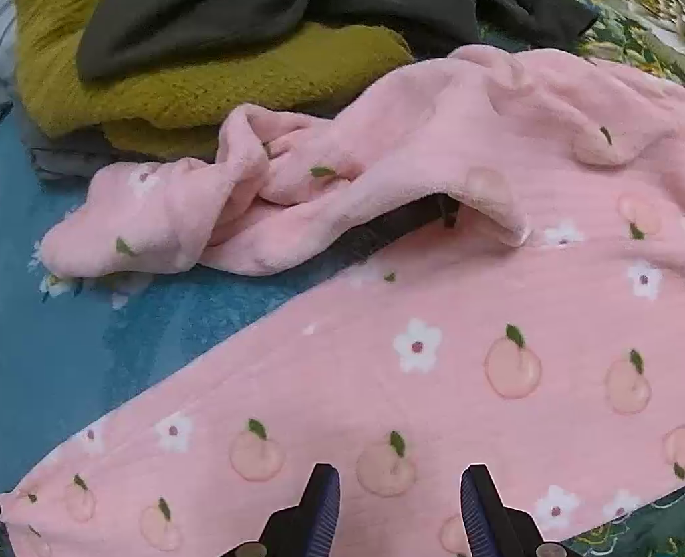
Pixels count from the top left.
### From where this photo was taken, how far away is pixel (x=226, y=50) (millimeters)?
298 millimeters

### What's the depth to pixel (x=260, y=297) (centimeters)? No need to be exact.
31 centimeters

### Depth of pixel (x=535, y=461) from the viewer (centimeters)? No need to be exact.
25 centimeters

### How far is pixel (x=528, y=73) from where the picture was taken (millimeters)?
271 millimeters

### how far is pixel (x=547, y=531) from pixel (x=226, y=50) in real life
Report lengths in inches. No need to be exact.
18 inches

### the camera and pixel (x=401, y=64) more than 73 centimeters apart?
No

